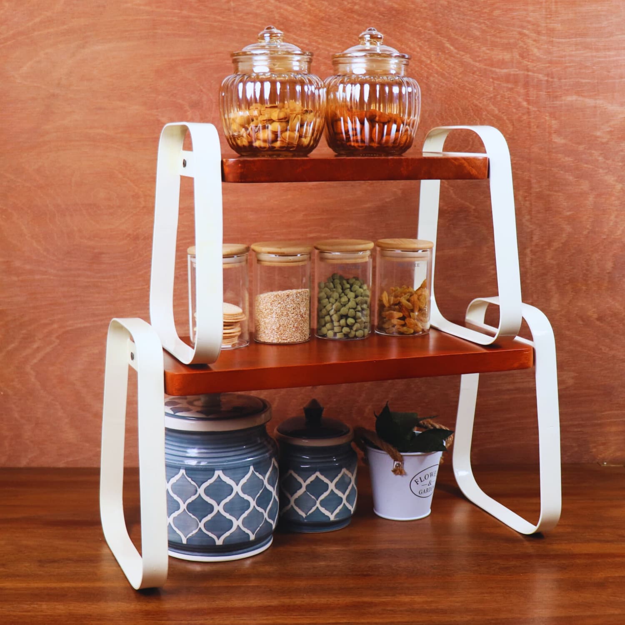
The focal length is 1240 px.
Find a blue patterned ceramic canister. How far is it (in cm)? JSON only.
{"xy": [220, 477], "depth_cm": 129.8}
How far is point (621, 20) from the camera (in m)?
1.536
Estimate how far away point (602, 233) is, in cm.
157.8
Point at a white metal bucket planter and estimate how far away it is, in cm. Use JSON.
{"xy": [402, 487], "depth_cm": 141.5}
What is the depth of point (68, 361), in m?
1.552
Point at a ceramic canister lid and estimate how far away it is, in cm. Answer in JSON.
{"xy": [215, 412], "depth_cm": 133.3}
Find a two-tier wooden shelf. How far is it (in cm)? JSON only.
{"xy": [313, 354], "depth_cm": 130.4}
